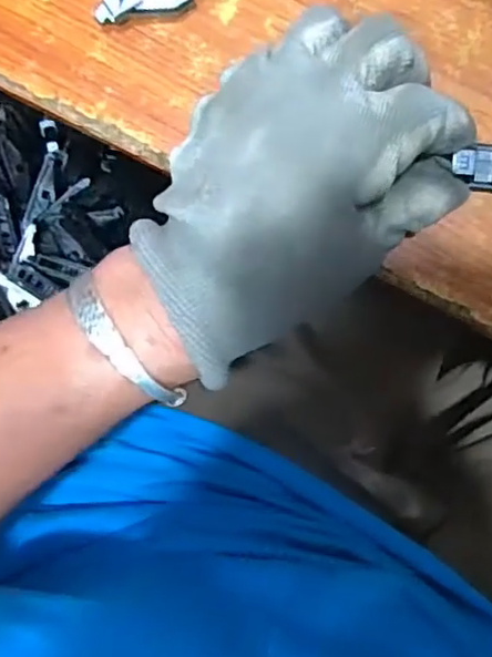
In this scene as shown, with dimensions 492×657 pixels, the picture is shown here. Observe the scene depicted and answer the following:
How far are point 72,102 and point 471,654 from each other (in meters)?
0.324

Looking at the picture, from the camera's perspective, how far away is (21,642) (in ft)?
0.765

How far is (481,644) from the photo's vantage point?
13.42 inches

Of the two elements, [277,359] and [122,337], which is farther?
[277,359]

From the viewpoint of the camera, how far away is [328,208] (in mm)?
212

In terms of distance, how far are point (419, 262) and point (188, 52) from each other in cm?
13.2

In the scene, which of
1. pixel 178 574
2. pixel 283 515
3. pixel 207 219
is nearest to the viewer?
pixel 207 219

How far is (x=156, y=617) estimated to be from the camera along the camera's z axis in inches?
10.39

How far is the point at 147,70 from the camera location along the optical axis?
28.1cm

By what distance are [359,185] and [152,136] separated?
0.108m

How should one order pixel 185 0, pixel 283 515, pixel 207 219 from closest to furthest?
pixel 207 219
pixel 185 0
pixel 283 515

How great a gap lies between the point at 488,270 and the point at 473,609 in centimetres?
20.2

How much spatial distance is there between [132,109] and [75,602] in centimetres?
19.8

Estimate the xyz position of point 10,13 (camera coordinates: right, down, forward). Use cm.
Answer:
(-9.8, -13.3, 28.6)

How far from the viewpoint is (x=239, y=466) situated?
1.203 feet

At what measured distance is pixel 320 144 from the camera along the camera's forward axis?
0.679 ft

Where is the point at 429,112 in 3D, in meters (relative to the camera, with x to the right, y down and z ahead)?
(0.064, -0.076, 0.221)

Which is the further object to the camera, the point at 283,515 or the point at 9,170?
the point at 9,170

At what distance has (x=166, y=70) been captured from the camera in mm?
281

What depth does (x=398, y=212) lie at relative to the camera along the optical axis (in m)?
0.246

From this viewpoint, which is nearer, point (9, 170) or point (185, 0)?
point (185, 0)

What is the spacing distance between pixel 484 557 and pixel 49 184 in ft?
1.852

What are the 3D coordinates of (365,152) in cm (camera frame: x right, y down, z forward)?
(3.9, -5.7, 20.7)
